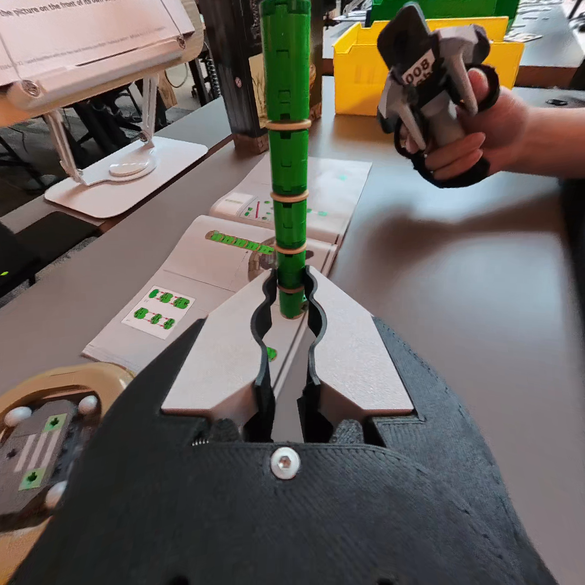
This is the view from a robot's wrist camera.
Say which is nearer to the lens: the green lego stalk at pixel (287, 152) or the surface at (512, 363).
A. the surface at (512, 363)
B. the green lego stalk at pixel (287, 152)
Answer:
B
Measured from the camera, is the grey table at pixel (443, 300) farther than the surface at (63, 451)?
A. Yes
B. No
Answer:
A
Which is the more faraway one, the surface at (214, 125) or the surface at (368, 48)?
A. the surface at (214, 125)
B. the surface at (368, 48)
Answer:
A
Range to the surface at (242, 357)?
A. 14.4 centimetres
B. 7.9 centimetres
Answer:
B
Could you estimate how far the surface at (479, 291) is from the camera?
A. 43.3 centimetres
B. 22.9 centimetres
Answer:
B
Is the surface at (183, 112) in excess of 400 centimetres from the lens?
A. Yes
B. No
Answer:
B
